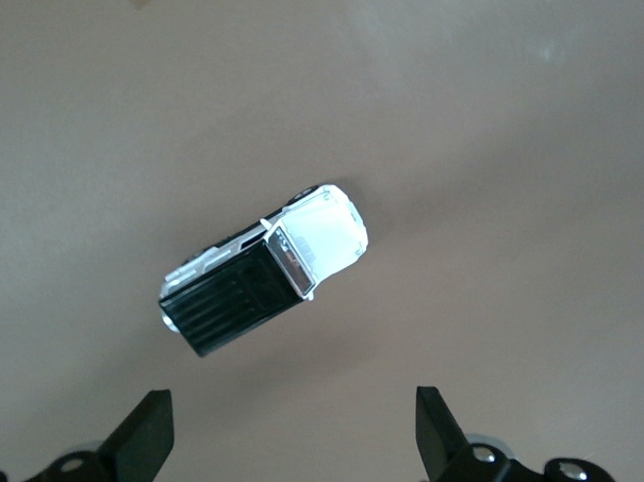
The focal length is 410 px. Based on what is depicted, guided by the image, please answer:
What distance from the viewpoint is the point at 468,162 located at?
0.873ft

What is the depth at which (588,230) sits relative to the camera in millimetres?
284

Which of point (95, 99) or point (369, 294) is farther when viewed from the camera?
point (369, 294)

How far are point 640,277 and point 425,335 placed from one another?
16.2 centimetres

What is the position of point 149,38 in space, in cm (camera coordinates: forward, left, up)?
(23.5, 9.9, 11.6)

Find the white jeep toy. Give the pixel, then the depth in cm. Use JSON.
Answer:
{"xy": [267, 268], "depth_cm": 23.0}

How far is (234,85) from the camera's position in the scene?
245 millimetres

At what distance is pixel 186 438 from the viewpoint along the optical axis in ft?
1.02

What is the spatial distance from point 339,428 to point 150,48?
291 millimetres

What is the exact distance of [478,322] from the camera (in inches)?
11.78

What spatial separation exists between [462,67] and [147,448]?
9.93 inches

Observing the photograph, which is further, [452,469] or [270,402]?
[270,402]

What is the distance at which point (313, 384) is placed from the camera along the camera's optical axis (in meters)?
0.31

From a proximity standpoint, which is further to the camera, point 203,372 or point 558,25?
point 203,372

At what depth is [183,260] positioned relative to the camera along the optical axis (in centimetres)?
27.4

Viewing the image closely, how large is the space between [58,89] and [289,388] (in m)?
0.25

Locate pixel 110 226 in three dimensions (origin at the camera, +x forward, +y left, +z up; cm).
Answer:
(26.4, 13.6, 1.0)

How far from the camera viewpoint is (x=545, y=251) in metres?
0.29
